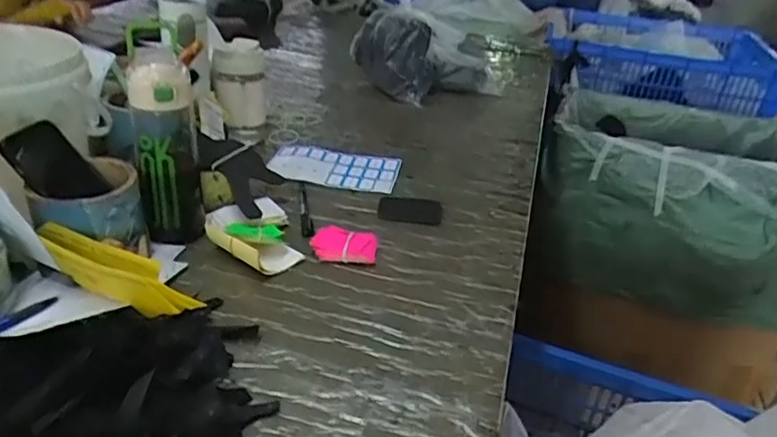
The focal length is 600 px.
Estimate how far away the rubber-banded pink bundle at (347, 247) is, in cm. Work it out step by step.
Opposite edges: (309, 242), (378, 247)
Real size parallel to the image plane ≈ 8.4 cm
Size in the image = √((378 - 309)² + (247 - 242)²) = 69 px
Distance from the camera = focal length · real size / size in the image = 600 · 8.4 / 69 = 73.0 cm
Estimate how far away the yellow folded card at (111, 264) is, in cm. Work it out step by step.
Opposite edges: (37, 231), (206, 306)
Real size parallel to the image plane ≈ 18.4 cm
Size in the image = √((206 - 37)² + (306 - 231)²) = 185 px
Distance from the camera = focal length · real size / size in the image = 600 · 18.4 / 185 = 59.7 cm
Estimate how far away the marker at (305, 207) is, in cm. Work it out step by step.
Opposite edges: (302, 183), (308, 238)
Real size parallel to the image plane ≈ 7.7 cm
Size in the image = √((308 - 302)² + (238 - 183)²) = 55 px
Distance from the camera = focal length · real size / size in the image = 600 · 7.7 / 55 = 84.0 cm
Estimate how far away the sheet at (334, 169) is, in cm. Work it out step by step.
Opposite edges: (270, 159), (397, 177)
Real size parallel to the image plane ≈ 20.3 cm
Size in the image = √((397 - 270)² + (177 - 159)²) = 128 px
Distance from the camera = focal length · real size / size in the image = 600 · 20.3 / 128 = 95.2 cm
